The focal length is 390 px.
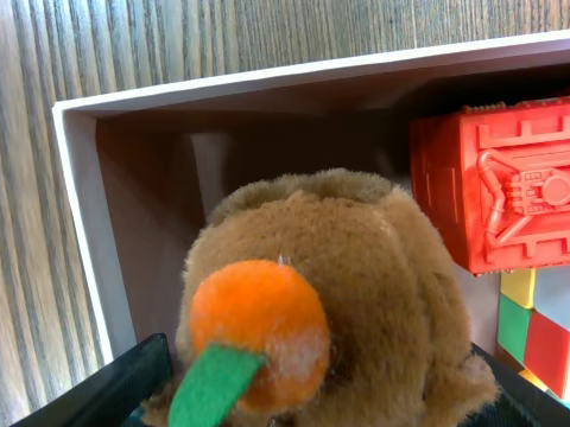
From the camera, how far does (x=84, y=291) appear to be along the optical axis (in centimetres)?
18.5

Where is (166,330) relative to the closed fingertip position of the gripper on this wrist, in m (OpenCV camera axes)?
(-0.040, -0.001, 0.020)

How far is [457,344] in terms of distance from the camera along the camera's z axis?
6.6 cm

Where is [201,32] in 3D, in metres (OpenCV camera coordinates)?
(-0.035, -0.077, 0.165)

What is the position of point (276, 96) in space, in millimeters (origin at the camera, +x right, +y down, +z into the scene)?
(-2, -30, 98)

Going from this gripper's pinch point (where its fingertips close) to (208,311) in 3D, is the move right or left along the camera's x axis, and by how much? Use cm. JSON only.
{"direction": "left", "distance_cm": 1.8}

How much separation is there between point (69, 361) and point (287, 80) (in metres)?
0.18

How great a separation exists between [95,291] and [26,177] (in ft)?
0.41

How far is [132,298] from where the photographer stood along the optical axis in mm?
99

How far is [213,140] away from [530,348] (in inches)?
6.15

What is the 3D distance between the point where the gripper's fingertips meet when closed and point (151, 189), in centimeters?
6.7

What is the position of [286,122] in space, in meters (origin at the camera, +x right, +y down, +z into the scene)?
(0.001, -0.039, 0.167)

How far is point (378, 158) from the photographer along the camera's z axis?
16.7 centimetres

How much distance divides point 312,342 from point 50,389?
0.19 metres

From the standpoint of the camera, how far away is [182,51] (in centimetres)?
16.7

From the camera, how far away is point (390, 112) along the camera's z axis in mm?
163

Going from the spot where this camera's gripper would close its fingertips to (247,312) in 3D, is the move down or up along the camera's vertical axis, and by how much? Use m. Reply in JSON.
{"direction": "up", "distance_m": 0.019}

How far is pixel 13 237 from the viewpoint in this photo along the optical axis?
0.18 metres

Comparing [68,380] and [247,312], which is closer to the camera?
[247,312]

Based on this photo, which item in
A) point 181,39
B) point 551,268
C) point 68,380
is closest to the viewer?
point 551,268

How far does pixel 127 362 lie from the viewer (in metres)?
0.08

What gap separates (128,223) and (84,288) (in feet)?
0.34

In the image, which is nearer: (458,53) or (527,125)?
(458,53)

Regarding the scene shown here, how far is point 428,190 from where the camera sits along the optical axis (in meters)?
0.13

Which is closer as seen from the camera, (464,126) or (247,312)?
(247,312)

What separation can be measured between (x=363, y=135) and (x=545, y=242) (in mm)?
85

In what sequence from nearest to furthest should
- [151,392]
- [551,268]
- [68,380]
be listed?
[151,392]
[551,268]
[68,380]
